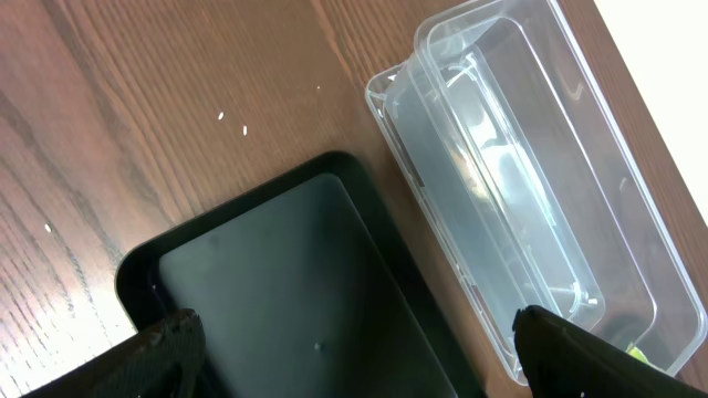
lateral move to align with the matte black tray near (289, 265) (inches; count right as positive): -2.1
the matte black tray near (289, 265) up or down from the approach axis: down
